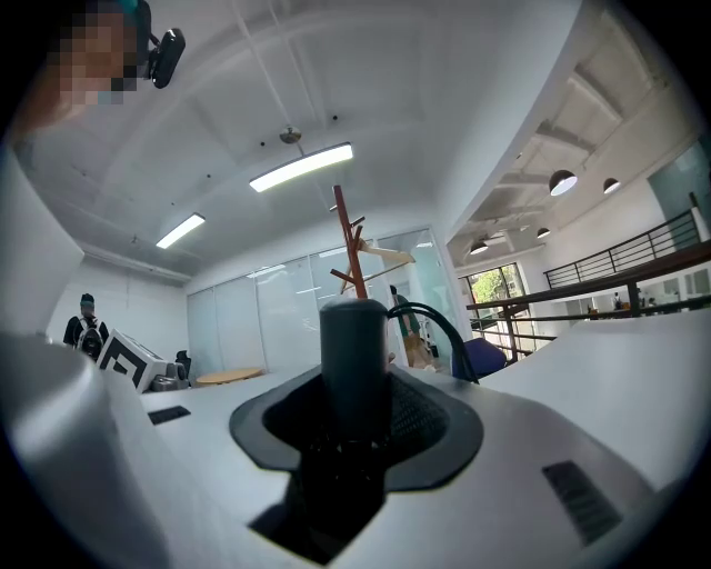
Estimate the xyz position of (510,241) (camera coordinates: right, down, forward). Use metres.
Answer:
(4.683, -1.294, 4.049)

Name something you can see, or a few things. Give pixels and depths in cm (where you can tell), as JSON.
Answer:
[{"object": "thin strap", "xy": [456, 340]}, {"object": "coat rack", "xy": [350, 246], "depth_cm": 57.7}]

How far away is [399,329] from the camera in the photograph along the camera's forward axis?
235.7 cm

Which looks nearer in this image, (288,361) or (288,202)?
(288,361)

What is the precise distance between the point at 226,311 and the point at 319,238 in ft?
7.567

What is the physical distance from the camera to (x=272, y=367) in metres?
2.428

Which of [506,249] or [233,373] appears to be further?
[506,249]

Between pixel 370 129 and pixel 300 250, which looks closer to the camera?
pixel 370 129

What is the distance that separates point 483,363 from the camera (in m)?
0.955

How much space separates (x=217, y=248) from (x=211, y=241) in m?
0.314

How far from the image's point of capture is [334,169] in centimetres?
250.8

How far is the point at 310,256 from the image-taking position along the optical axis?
106.62 inches

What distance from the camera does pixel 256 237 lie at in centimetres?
294.9

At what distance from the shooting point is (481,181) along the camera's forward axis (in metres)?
1.307

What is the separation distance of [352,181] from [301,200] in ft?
3.347

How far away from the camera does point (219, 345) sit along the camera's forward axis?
263.1 cm

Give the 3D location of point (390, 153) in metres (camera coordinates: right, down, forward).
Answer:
(0.533, -2.150, 2.353)

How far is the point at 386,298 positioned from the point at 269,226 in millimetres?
2571
